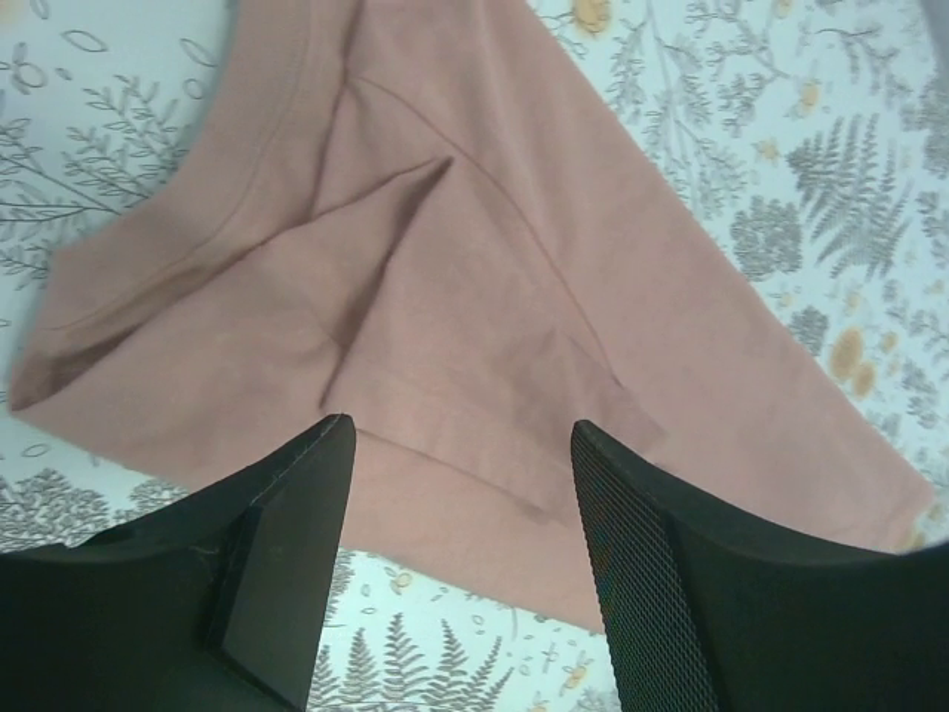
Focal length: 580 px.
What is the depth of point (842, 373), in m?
0.429
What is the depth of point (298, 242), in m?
0.220
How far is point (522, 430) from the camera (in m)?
0.291
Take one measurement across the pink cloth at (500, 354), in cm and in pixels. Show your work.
Physical span ≈ 24.0 cm
Opposite edges: (422, 569), (595, 94)
Apparent span = sqrt((595 - 422)^2 + (569 - 94)^2) = 506 px
